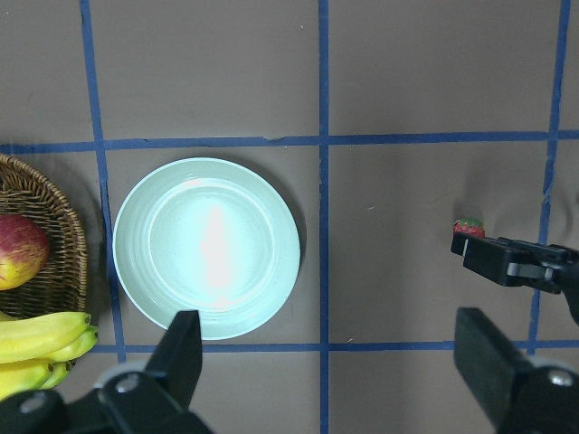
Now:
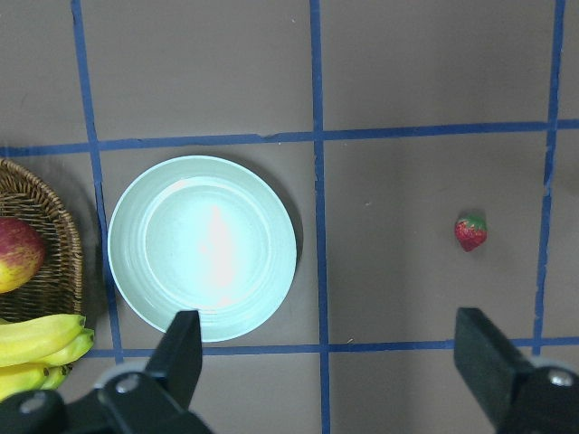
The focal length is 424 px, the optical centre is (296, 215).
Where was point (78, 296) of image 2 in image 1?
[82, 293]
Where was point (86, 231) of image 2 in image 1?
[90, 229]
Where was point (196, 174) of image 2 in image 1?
[202, 176]
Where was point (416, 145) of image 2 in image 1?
[420, 151]
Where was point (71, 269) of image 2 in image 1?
[75, 267]
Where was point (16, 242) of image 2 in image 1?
[22, 240]
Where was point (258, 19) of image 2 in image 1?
[267, 22]
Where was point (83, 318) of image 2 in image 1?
[88, 316]
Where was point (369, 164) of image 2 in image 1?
[373, 168]
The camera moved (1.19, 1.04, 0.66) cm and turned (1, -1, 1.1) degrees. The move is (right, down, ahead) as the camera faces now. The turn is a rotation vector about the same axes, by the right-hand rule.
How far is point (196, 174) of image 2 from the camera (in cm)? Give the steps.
In image 1: (202, 176)
Lens distortion: small
With the camera's turn undone = (202, 176) rotated by (-1, 1, -1.1) degrees = (209, 185)
Disparity in x = 209 - 196 = 13 px
Pixels from centre = 209 - 296 = -87 px
Depth = (focal length * move right - pixels from centre * move ahead) / disparity = (424 * 1.19 - (-87) * 0.66) / 13 = (504.56 - (-57.42)) / 13 = 561.98 / 13 = 43.2 cm
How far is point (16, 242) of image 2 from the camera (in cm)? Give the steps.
In image 1: (22, 240)
Lens distortion: small
With the camera's turn undone = (22, 240) rotated by (-1, 1, -1.1) degrees = (33, 252)
Disparity in x = 33 - 16 = 17 px
Pixels from centre = 33 - 296 = -263 px
Depth = (focal length * move right - pixels from centre * move ahead) / disparity = (424 * 1.19 - (-263) * 0.66) / 17 = (504.56 - (-173.58)) / 17 = 678.14 / 17 = 39.9 cm
